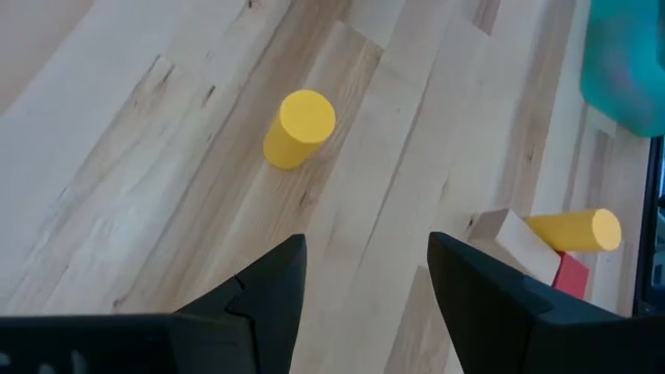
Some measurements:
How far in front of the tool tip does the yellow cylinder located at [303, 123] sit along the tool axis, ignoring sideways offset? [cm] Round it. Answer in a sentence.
The axial distance from the jaws to the yellow cylinder located at [303, 123] is 7 cm.
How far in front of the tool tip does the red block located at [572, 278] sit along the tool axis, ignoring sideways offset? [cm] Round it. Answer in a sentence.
The axial distance from the jaws to the red block located at [572, 278] is 12 cm.
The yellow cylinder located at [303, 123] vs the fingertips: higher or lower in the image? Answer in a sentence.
The yellow cylinder located at [303, 123] is higher in the image.
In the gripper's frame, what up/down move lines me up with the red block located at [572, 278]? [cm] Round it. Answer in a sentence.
The TCP, moving up or down in the gripper's own frame to center on the red block located at [572, 278], needs to go 9 cm down.
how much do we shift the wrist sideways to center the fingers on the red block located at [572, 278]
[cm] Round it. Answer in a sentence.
Laterally, the red block located at [572, 278] lies away from the gripper tips by 17 cm right.
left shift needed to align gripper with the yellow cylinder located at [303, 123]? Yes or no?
yes
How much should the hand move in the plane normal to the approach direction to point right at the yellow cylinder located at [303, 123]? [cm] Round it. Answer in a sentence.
The alignment correction needed for the yellow cylinder located at [303, 123] in the gripper frame is 3 cm left and 3 cm up.
